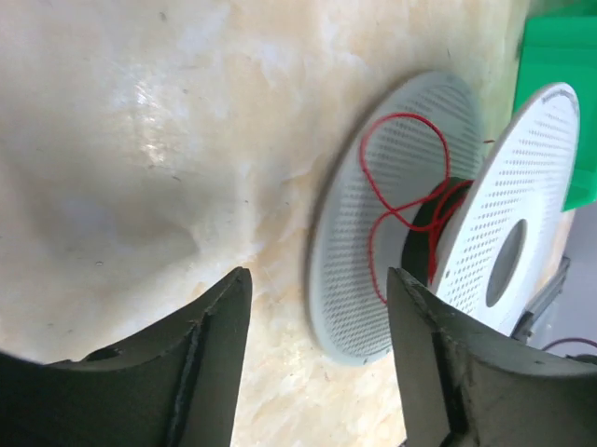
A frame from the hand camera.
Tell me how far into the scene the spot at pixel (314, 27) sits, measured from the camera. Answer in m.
0.165 m
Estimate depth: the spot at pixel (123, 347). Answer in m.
0.079 m
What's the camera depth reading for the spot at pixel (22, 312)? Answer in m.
0.123 m
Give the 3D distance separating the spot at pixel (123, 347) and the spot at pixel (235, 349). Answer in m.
0.049 m
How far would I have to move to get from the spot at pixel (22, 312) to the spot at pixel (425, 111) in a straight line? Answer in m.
0.221 m
